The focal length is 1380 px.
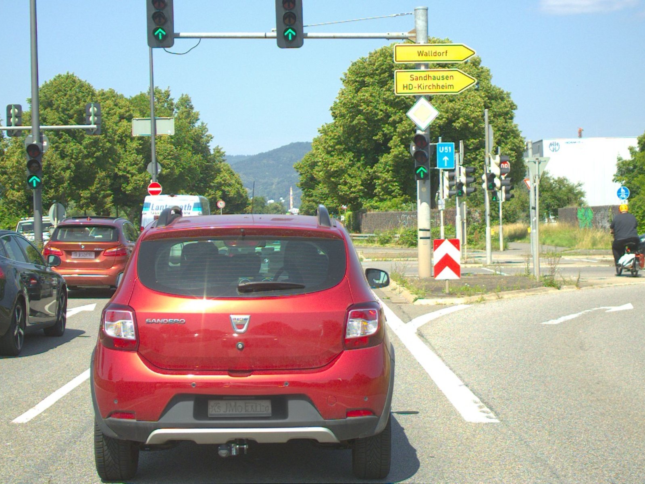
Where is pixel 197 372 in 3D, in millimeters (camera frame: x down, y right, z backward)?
(682, -661, -7286)

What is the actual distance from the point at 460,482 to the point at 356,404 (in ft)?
3.52

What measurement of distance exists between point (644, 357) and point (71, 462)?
844 centimetres

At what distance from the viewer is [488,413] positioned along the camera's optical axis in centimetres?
1093

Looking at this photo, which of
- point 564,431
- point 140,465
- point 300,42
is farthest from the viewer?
point 300,42

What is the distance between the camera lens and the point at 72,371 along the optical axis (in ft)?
44.9

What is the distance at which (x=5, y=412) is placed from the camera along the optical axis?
10.9m

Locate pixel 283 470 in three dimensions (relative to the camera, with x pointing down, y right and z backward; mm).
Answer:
(1315, -225, -7999)

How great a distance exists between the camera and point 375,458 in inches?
290

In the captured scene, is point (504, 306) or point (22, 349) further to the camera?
point (504, 306)

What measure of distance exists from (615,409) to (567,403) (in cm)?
45

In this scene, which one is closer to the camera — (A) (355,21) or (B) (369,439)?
(B) (369,439)

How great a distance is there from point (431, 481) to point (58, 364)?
7.30 metres

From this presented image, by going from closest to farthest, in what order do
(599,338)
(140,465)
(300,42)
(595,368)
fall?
(140,465) → (595,368) → (599,338) → (300,42)

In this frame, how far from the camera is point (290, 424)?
731 cm

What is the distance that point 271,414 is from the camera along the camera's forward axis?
7.30m

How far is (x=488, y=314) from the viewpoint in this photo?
72.9 feet

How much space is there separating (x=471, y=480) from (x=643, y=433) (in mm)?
2357

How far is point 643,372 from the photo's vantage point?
13.8 meters

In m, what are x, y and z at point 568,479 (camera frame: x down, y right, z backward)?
(1.39, 1.45, -8.15)

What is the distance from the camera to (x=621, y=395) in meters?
12.0

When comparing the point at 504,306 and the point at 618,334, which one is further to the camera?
the point at 504,306

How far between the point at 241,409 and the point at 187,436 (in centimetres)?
31
